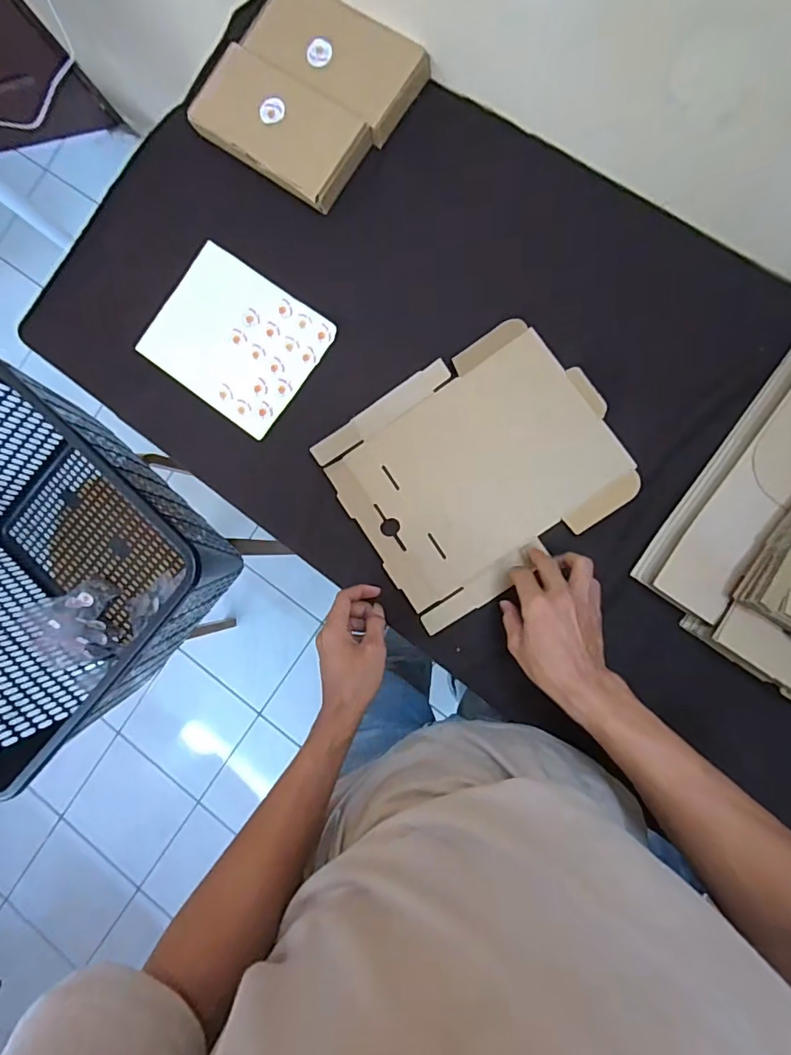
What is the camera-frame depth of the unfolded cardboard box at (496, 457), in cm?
57.2
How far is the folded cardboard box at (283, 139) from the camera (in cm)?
60.2
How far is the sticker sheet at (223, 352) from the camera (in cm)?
62.1
